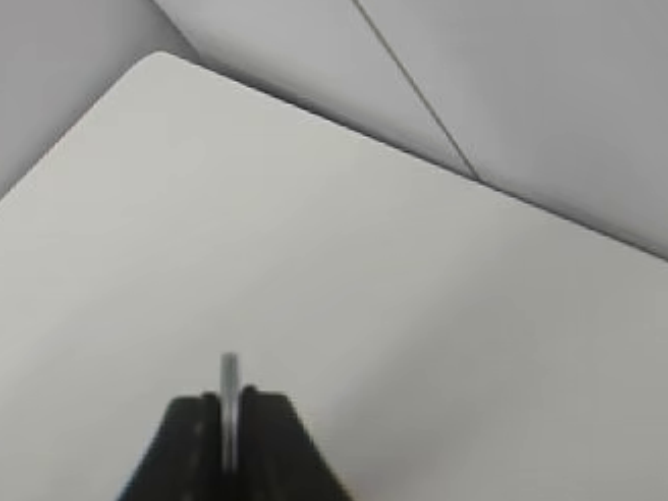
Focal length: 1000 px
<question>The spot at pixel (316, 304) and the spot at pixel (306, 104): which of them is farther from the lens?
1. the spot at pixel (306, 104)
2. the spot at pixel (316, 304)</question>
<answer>1.</answer>
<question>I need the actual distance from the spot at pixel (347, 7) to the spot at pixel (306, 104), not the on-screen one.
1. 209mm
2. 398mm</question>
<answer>1.</answer>
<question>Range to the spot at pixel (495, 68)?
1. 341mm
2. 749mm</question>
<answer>1.</answer>
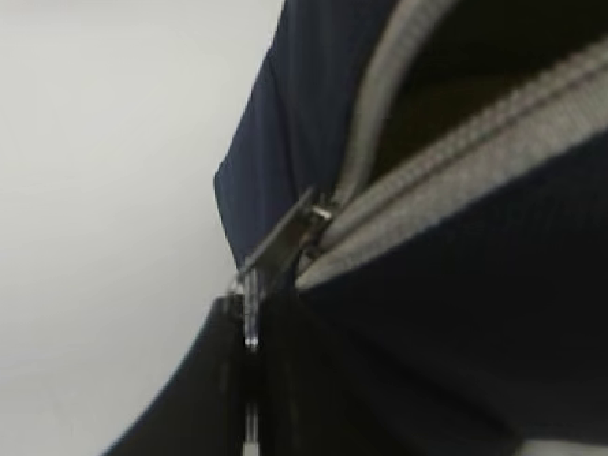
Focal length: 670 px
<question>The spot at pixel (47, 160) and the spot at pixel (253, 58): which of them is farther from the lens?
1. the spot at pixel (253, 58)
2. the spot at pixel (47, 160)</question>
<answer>1.</answer>
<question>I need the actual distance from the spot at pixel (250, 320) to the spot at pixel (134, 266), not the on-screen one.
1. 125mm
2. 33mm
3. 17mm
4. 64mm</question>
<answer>1.</answer>
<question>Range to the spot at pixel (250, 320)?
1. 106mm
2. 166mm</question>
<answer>1.</answer>
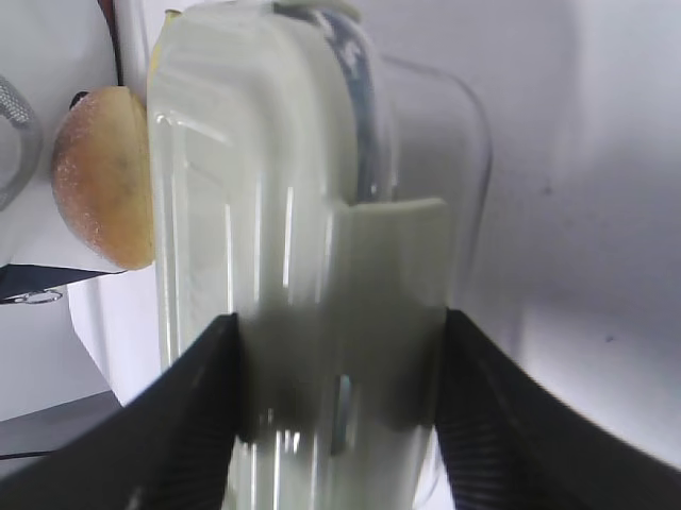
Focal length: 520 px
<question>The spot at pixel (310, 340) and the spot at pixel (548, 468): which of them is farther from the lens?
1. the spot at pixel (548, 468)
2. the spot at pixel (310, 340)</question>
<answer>2.</answer>
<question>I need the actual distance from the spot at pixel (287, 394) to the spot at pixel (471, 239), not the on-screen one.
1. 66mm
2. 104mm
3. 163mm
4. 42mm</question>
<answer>1.</answer>
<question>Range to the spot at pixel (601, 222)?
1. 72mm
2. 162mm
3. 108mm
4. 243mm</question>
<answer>3.</answer>
